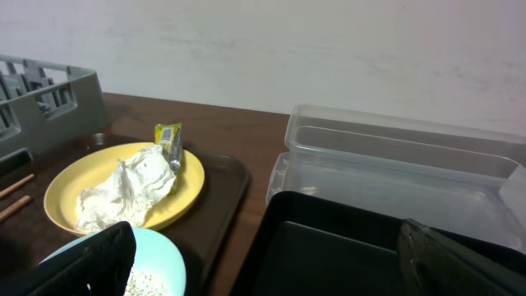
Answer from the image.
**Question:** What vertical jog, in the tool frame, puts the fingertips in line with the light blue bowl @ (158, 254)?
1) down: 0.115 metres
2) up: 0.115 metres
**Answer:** 1)

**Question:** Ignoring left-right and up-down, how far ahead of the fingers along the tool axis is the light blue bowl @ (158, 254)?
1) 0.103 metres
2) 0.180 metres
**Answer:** 1)

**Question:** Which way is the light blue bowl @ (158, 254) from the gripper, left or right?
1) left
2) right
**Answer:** 1)

